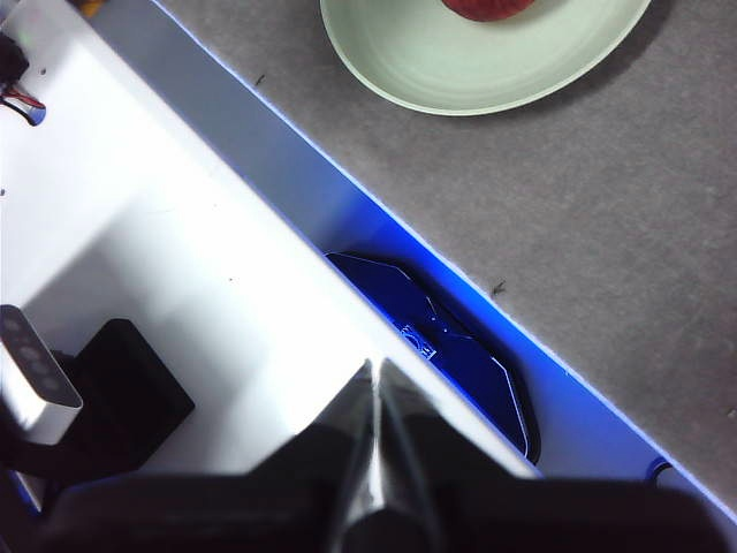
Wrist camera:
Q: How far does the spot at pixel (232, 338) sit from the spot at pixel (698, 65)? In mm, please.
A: 318
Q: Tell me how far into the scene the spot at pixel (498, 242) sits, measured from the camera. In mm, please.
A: 300
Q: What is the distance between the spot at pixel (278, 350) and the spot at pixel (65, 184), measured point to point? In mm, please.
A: 231
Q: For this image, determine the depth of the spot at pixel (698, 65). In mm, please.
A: 279
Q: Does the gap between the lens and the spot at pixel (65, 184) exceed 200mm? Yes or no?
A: yes
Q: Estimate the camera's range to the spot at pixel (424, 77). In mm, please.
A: 322
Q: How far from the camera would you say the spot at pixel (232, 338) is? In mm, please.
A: 346
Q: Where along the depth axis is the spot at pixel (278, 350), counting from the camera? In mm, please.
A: 336
